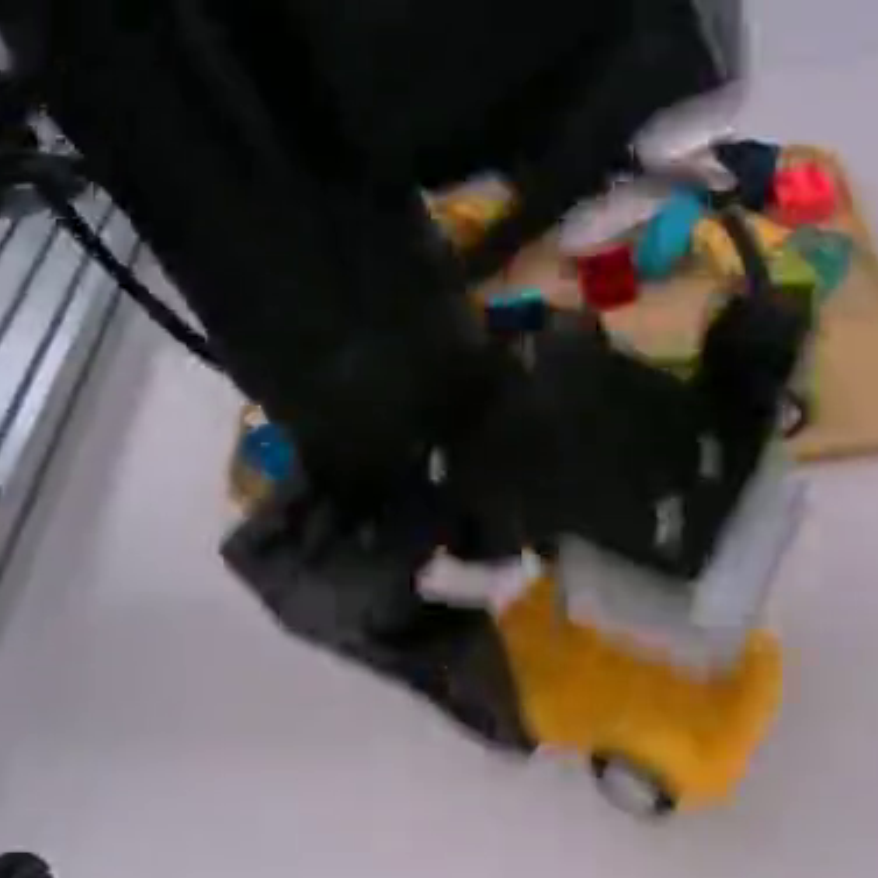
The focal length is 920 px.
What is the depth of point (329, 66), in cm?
15.6
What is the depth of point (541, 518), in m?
0.218
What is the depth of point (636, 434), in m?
0.195
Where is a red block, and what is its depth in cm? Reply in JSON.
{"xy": [606, 273], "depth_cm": 53.9}
